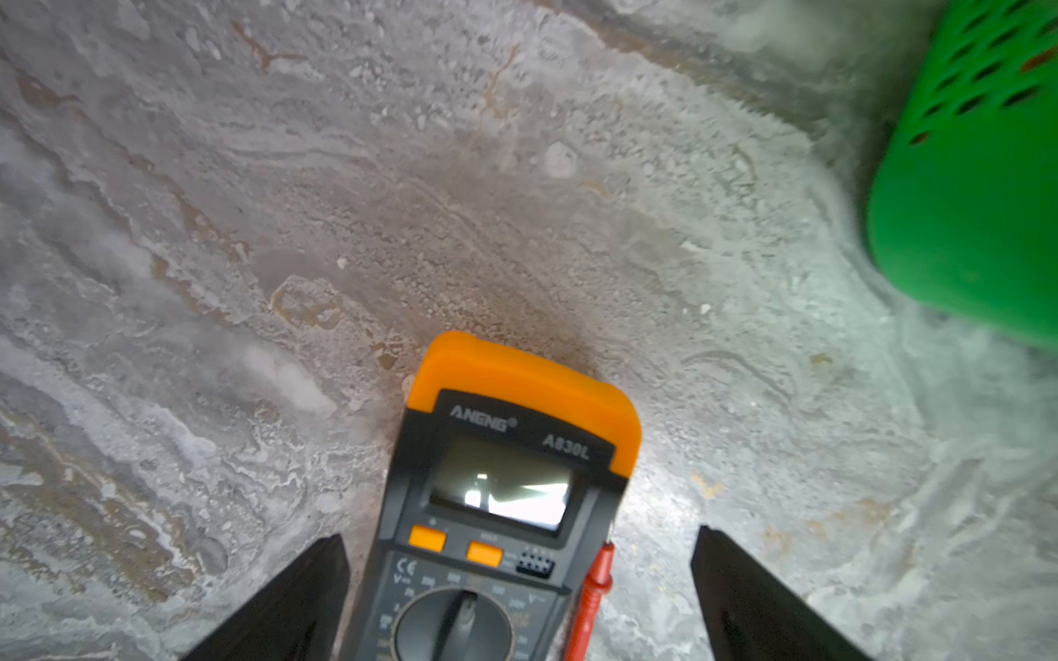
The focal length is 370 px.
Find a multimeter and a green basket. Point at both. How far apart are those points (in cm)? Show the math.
Multimeter: pixel (516, 450), depth ≈ 10.3 cm
Green basket: pixel (956, 141), depth ≈ 9.4 cm
Gap across the image ≈ 13.5 cm
Depth gap = 10.3 − 9.4 = 0.9 cm
Total distance = √(gap across the image² + depth gap²) = √(13.5² + 0.9²) = 13.5 cm
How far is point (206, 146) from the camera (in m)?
0.107
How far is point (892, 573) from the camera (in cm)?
16.2
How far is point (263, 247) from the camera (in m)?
0.114
